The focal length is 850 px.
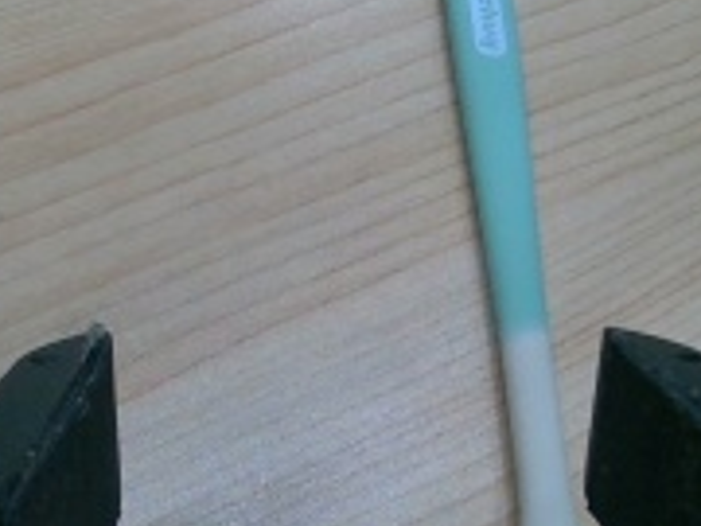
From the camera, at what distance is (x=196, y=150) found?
0.564 feet

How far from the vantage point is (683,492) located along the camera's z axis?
85 millimetres

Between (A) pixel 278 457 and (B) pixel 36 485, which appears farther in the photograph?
(A) pixel 278 457

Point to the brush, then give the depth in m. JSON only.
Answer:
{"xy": [527, 383], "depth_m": 0.150}

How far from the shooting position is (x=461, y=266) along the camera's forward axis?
0.546ft

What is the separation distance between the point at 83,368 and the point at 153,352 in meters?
0.059

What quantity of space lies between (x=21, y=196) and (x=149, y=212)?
0.083ft

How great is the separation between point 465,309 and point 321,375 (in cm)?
3.1

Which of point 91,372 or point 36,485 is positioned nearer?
point 36,485

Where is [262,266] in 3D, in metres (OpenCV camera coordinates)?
(-0.017, 0.001, 0.160)

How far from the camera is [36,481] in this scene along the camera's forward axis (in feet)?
0.233

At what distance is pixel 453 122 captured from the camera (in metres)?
0.184

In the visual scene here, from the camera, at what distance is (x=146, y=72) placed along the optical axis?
18.0 centimetres

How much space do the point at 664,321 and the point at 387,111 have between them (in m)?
0.070

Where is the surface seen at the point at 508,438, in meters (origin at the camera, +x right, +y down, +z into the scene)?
(0.027, 0.031, 0.150)

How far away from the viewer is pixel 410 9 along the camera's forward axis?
200 millimetres

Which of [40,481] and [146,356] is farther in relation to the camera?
[146,356]

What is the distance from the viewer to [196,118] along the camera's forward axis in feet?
0.576
